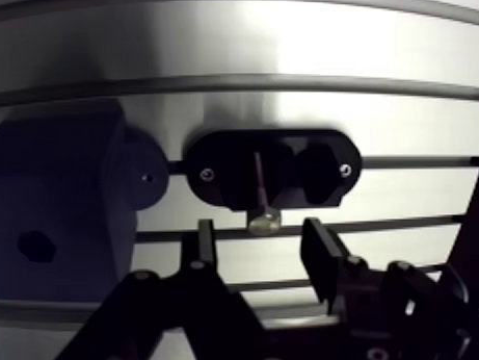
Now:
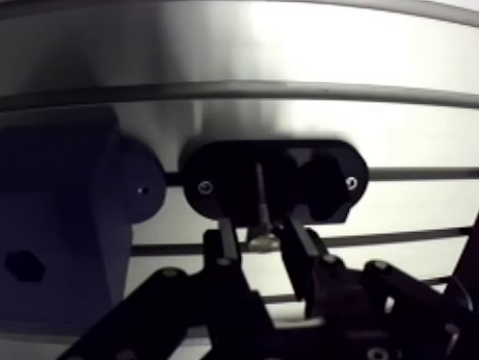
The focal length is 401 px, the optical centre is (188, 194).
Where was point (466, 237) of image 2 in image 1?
[458, 225]
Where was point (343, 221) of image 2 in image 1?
[337, 205]
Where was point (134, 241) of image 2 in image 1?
[138, 228]
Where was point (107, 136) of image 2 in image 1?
[114, 126]
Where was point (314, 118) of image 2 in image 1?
[308, 109]
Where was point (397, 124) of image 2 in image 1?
[387, 114]
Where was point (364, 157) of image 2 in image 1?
[357, 146]
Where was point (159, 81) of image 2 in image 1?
[162, 75]
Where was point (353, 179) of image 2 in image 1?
[347, 167]
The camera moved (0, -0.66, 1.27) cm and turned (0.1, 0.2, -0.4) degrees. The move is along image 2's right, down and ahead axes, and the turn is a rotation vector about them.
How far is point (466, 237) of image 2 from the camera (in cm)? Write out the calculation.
Same point in image 1: (458, 225)
Lens distortion: too large to triangulate
Estimated depth ≈ 24.7 cm
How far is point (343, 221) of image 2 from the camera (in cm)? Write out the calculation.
Same point in image 1: (337, 205)
Lens distortion: too large to triangulate
Estimated depth ≈ 19.5 cm
